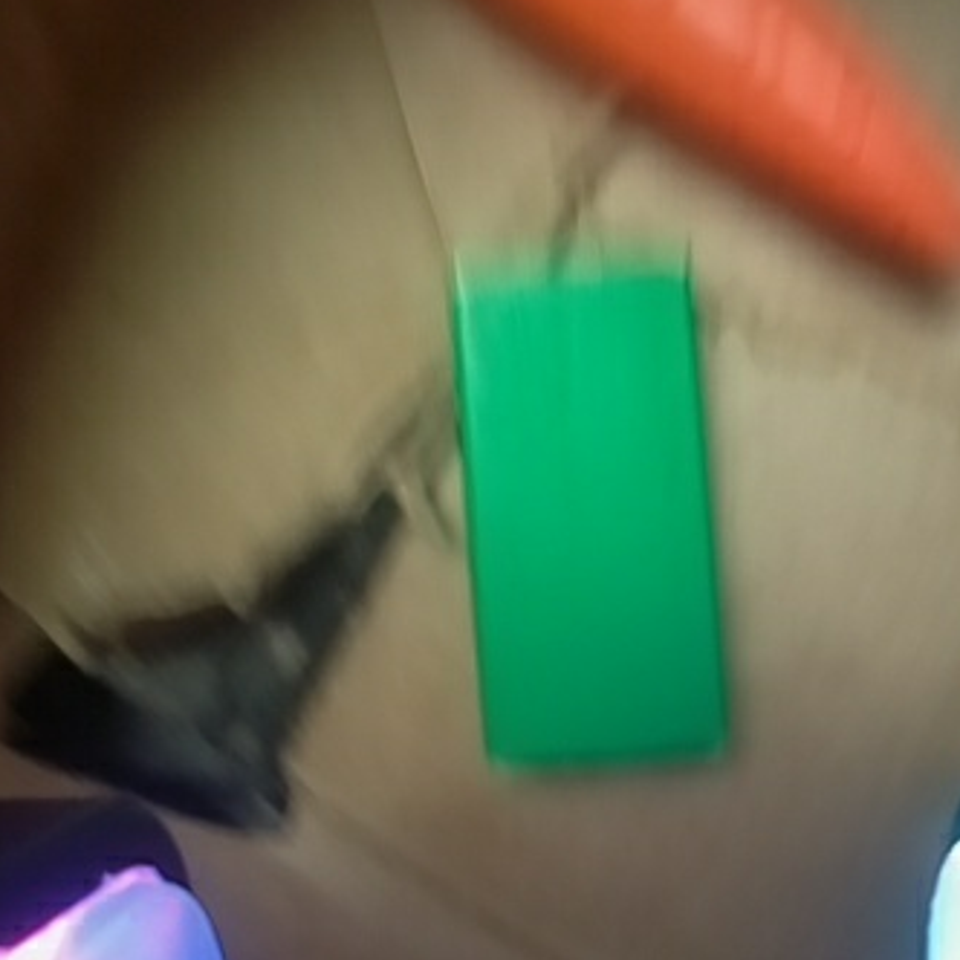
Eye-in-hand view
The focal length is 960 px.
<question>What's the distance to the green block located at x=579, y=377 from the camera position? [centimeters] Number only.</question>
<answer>11.8</answer>
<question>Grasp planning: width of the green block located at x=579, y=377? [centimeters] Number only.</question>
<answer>2.9</answer>
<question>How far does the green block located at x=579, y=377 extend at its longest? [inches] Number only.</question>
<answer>2.5</answer>
